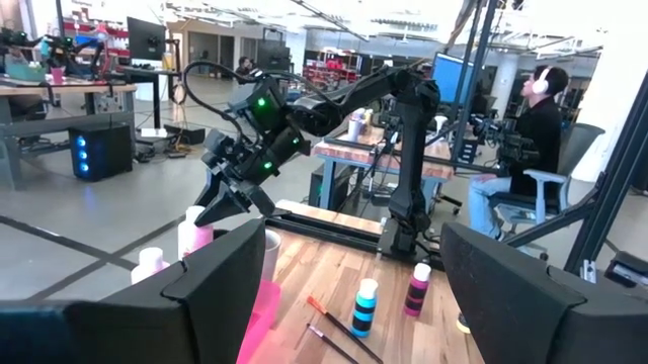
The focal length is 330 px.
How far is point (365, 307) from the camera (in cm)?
53.9
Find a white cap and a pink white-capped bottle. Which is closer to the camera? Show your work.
White cap: at (421, 269), depth ≈ 60.8 cm
Pink white-capped bottle: at (194, 237), depth ≈ 48.0 cm
Compare the depths: 48.0 < 60.8
Closer: pink white-capped bottle
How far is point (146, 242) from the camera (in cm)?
233.1
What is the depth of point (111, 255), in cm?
212.7
